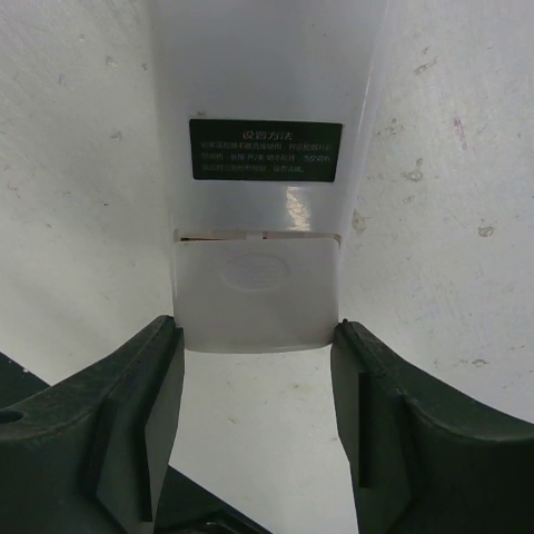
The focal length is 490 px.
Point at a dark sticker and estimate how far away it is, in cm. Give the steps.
Pixel: (258, 150)
Opposite edges: (191, 149), (339, 152)
Span in pixels = sqrt((339 - 191)^2 + (152 - 149)^2) = 148 px
Real span ≈ 3.7 cm
Depth = focal length * real span / span in pixels = 490 * 3.7 / 148 = 12.2 cm
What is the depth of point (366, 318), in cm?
19.3
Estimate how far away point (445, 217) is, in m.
0.159
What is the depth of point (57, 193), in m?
0.149
